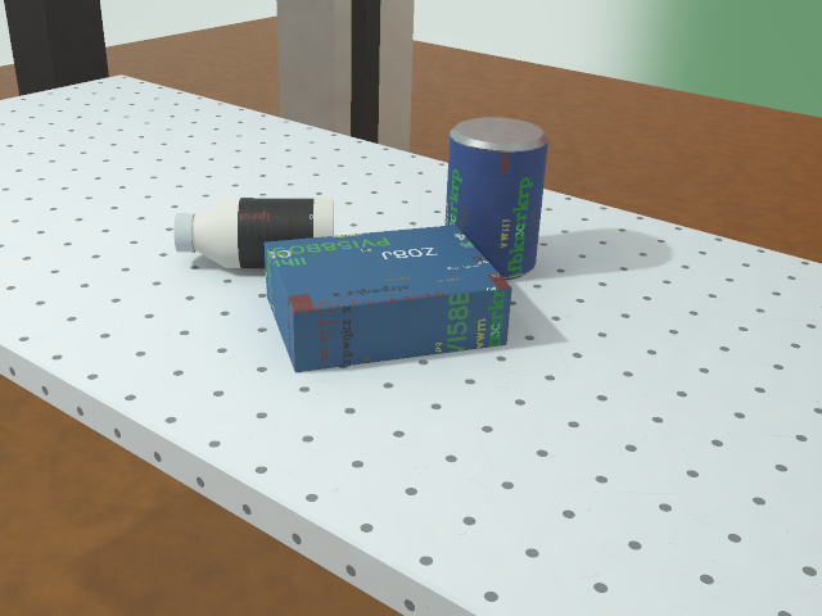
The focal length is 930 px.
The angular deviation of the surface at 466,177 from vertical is 0 deg.
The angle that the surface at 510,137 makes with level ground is 1 deg.
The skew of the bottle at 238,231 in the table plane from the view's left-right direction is 4 deg.
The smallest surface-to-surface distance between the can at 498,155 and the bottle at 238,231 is 3.4 in.
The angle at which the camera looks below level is 28 deg.
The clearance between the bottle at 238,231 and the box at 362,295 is 0.7 in.
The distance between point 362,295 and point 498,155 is 6.2 in.
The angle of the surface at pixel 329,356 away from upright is 0 deg.
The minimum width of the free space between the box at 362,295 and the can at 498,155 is 0.2 in.
